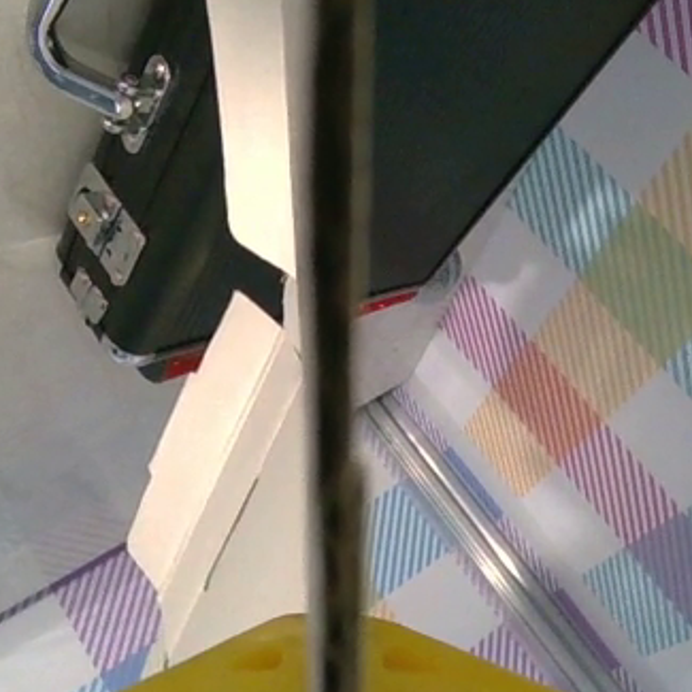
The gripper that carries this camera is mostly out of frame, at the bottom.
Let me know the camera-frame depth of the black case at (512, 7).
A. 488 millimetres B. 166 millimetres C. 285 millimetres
C
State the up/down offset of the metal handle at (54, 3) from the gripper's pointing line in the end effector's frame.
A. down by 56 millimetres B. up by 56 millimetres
B
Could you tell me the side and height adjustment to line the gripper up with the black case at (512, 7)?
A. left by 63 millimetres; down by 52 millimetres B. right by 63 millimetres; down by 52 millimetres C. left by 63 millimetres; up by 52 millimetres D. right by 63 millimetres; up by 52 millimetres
D
